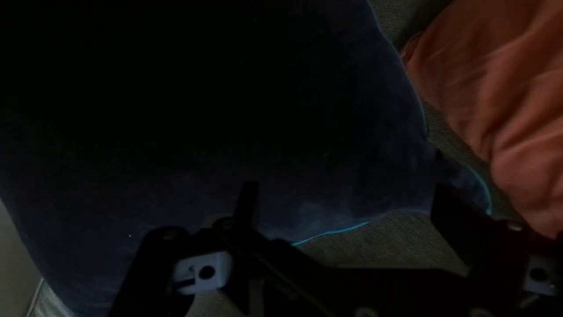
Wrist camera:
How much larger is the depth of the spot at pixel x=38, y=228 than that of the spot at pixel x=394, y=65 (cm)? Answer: approximately 8.1 cm
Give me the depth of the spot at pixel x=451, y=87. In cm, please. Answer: approximately 26.5 cm
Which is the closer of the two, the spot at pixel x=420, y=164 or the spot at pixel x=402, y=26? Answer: the spot at pixel x=420, y=164
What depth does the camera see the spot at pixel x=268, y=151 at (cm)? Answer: approximately 20.2 cm
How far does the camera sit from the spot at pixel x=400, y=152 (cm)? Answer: approximately 19.1 cm
